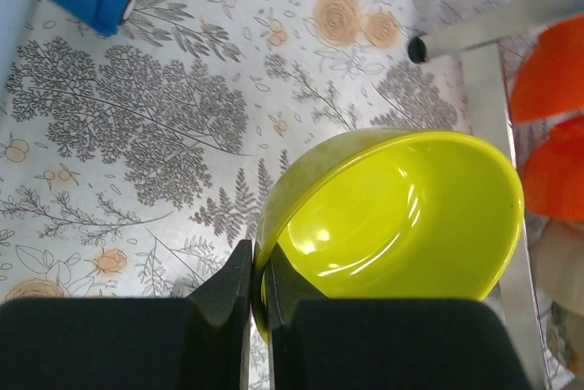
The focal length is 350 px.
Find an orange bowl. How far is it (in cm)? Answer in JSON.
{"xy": [566, 166], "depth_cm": 25.0}
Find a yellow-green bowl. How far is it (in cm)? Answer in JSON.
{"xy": [394, 209], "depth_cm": 17.4}
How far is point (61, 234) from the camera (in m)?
0.236
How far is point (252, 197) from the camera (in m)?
0.272
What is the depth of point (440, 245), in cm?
17.0
